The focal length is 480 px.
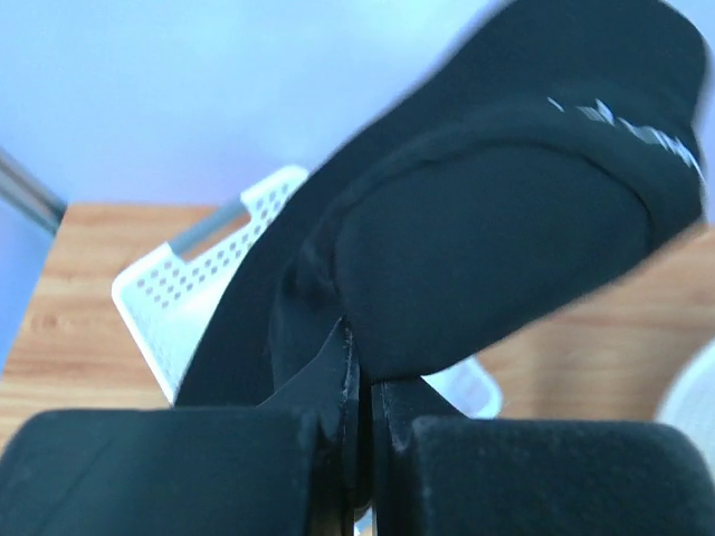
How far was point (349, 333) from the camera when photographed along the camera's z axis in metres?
0.125

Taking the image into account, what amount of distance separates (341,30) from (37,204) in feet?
1.436

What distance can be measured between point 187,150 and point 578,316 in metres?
0.417

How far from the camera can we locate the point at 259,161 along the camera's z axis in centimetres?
48.2

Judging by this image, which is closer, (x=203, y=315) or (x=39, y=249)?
(x=203, y=315)

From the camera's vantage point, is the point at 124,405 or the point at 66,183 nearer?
the point at 124,405

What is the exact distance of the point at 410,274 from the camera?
0.414 ft

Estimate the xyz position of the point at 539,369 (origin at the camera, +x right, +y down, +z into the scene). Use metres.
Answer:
(0.172, 0.096, 0.449)

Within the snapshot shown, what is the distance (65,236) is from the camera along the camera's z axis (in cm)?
57.1

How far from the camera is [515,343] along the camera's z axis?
463mm

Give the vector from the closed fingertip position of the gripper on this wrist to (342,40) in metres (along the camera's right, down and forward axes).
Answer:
(-0.014, -0.182, 0.195)

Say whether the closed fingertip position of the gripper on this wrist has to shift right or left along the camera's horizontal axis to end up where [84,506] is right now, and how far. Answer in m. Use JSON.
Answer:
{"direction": "left", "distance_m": 0.021}

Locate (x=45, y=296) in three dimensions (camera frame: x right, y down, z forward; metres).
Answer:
(-0.346, 0.032, 0.539)

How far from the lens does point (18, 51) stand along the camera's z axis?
38.4 cm

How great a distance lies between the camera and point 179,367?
1.489 feet

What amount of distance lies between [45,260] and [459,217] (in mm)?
606

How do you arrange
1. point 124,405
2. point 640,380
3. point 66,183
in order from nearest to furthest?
1. point 640,380
2. point 124,405
3. point 66,183

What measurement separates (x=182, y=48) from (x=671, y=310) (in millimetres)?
494

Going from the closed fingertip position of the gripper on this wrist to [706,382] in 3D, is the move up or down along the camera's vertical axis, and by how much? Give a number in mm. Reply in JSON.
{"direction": "down", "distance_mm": 50}

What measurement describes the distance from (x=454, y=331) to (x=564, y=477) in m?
0.088

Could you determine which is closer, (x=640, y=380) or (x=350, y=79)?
(x=350, y=79)

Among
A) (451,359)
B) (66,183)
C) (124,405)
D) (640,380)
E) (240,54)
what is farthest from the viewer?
(66,183)

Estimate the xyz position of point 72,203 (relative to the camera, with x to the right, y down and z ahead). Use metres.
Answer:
(-0.345, -0.078, 0.589)

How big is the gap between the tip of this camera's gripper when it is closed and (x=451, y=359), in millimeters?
38

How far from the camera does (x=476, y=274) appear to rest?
0.416 feet

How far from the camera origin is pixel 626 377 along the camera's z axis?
438 millimetres

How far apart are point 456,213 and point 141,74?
0.356 m
